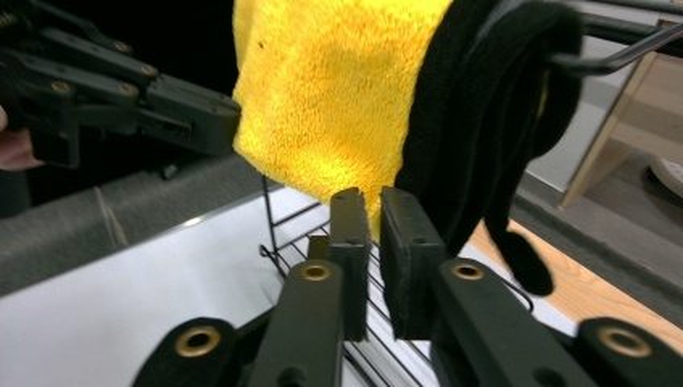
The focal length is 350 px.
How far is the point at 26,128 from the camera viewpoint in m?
0.140

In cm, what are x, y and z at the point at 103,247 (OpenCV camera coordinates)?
(-81.3, 18.6, 119.2)

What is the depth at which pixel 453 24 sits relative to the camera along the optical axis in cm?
11.3

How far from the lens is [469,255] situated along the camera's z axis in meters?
0.382

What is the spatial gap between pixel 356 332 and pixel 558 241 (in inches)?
54.52

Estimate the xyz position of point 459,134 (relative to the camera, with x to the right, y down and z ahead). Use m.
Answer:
(0.042, -0.021, 0.123)

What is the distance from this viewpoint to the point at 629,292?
1.074 metres

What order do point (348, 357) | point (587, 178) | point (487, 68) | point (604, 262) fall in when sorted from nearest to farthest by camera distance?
point (487, 68) < point (348, 357) < point (604, 262) < point (587, 178)

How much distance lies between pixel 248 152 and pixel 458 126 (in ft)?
0.323

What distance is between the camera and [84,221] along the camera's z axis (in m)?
1.272

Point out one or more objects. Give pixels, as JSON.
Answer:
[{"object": "black cloth", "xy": [484, 121]}]

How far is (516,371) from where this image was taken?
45mm

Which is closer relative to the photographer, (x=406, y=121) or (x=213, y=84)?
(x=406, y=121)

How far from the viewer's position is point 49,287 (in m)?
0.339

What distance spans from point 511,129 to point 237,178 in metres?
1.445

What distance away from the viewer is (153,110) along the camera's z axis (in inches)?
6.32

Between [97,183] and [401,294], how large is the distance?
1550mm

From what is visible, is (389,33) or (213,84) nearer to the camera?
(389,33)
